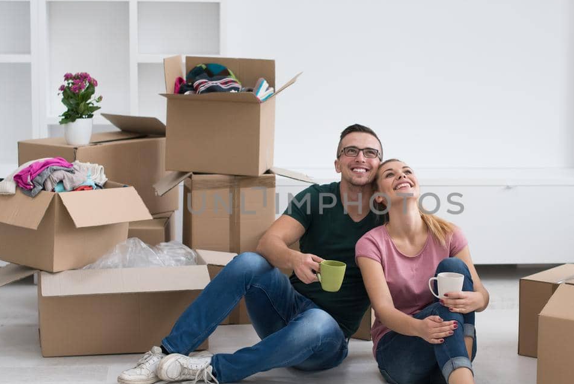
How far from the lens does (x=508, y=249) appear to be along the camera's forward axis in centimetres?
430

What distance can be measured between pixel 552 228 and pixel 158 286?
84.2 inches

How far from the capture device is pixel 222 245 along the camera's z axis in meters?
3.63

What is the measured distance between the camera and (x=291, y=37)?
462 cm

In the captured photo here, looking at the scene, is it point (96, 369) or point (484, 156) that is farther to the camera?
point (484, 156)

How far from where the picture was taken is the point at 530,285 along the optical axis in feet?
10.5

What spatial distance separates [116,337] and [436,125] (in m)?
2.26

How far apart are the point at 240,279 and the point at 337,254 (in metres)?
0.35

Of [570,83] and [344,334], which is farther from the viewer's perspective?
[570,83]

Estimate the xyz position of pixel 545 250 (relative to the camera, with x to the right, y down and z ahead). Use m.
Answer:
(1.27, 0.28, 4.31)

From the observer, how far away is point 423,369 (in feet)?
8.99

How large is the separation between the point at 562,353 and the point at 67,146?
7.14 feet

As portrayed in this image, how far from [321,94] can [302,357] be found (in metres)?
2.18

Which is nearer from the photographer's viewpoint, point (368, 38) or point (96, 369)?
point (96, 369)

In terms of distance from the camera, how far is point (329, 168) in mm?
4594

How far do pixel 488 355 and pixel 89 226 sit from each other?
1.50m

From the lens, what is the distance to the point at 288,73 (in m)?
4.63

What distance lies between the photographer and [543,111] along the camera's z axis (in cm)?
473

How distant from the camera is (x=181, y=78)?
3.61m

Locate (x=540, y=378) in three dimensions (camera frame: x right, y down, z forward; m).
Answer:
(0.75, 0.55, 2.61)

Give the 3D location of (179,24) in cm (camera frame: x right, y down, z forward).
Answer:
(-55, -85, 455)
